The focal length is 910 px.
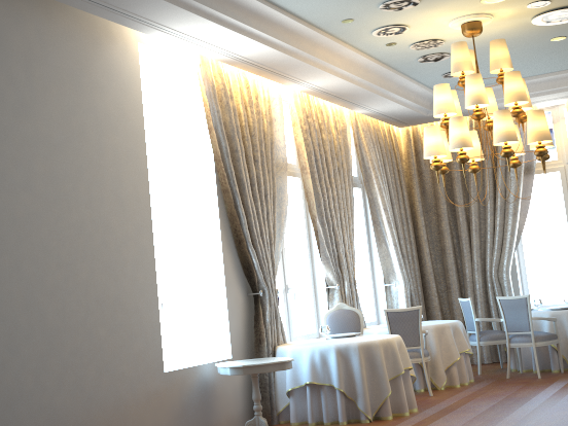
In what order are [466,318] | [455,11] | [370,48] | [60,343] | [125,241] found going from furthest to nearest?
[466,318] > [370,48] > [455,11] > [125,241] > [60,343]

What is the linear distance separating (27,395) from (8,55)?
2.74 meters

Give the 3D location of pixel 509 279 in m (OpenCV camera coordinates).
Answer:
(3.58, 1.05, 15.00)

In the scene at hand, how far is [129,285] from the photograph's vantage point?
27.7 feet

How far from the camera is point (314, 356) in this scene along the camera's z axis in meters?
9.96

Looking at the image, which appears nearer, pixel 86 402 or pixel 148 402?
pixel 86 402

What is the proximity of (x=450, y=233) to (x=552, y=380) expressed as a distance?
150 inches

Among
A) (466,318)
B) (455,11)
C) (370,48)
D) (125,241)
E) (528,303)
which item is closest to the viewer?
(125,241)

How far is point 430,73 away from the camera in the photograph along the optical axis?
13.2 meters

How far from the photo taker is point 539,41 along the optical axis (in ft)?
39.3

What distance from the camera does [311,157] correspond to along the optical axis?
490 inches

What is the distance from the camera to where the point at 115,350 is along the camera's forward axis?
8146 mm

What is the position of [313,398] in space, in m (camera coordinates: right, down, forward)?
(0.30, 1.98, 9.95)

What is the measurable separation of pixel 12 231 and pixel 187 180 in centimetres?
349

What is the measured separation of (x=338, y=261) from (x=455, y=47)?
3.65 m

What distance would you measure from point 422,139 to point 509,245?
2397mm

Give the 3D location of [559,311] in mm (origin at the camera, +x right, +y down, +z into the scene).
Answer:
(3844, 1367, 13279)

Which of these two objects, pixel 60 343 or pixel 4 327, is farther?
pixel 60 343

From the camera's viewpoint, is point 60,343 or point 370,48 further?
point 370,48

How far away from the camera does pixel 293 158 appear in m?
12.8

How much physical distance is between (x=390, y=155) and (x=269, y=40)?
5.89 m

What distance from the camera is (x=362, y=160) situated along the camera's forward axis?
1448 centimetres

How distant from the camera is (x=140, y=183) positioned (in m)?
8.83
